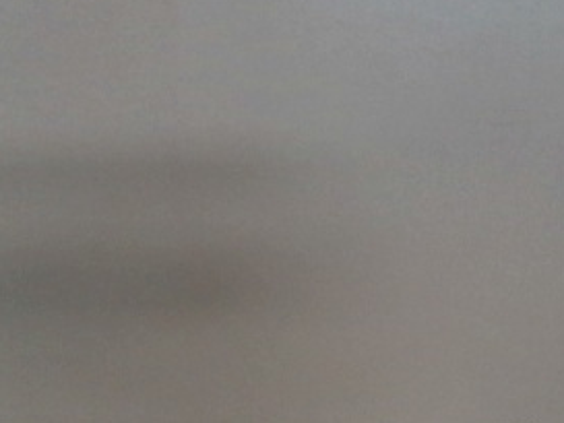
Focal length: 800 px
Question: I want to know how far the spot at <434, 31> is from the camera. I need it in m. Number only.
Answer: 0.574

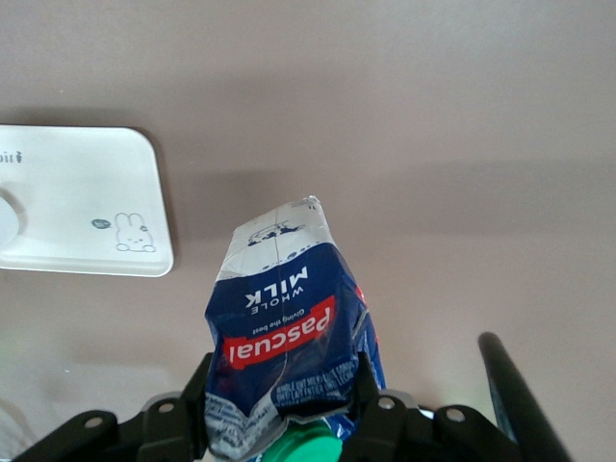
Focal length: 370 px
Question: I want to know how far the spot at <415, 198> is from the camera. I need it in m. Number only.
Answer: 0.475

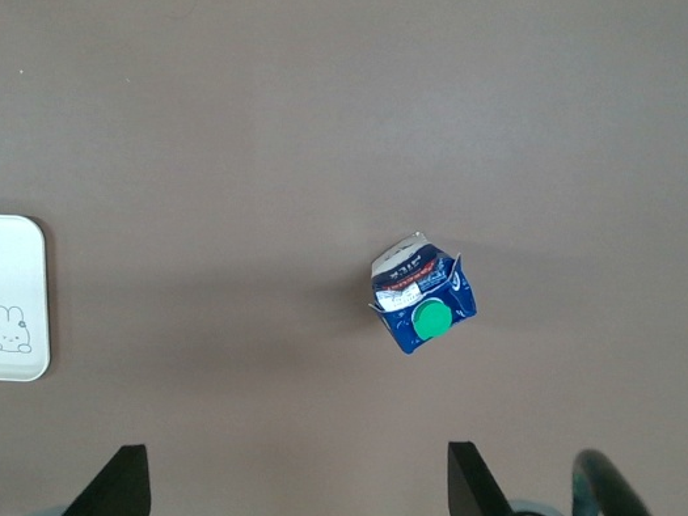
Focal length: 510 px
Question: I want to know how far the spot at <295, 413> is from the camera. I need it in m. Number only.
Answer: 0.656

